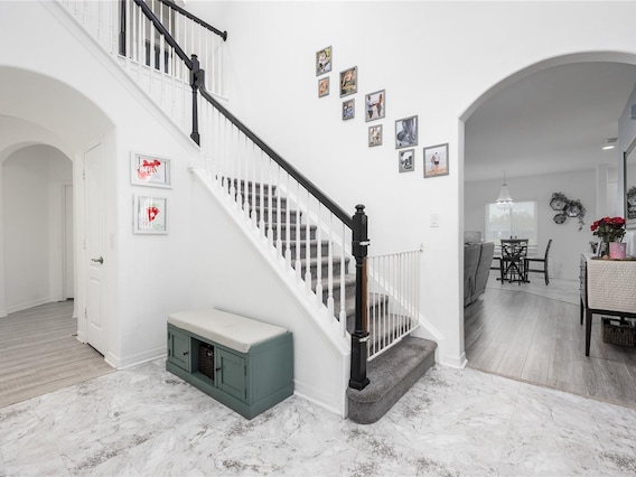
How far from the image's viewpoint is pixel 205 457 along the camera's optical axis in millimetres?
1611

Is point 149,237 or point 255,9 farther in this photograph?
point 255,9

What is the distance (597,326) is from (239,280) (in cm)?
431

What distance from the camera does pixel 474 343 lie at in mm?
3327

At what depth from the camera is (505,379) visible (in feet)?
8.30

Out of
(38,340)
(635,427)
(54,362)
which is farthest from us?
(38,340)

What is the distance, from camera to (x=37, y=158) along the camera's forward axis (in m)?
4.92

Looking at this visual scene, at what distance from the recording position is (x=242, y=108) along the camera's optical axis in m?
4.37

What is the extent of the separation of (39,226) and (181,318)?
170 inches

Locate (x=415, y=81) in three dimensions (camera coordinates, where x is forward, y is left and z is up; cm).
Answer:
(291, -88, 143)

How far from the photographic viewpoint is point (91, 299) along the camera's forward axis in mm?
3149

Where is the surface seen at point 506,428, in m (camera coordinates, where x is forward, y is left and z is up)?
(1.90, -1.10, -1.12)

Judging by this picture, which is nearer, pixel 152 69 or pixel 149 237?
pixel 149 237

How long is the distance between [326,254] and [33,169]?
5.09 meters

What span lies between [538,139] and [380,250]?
4717 millimetres

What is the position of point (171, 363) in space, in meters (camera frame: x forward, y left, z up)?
(2.58, 1.23, -1.04)

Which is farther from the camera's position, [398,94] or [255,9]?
[255,9]

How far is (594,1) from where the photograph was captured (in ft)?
7.16

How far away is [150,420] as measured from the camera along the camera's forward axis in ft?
6.29

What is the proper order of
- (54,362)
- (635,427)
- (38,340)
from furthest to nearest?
1. (38,340)
2. (54,362)
3. (635,427)

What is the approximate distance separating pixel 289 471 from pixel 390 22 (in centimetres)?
364

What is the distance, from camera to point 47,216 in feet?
16.7

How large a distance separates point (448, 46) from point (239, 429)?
10.9ft
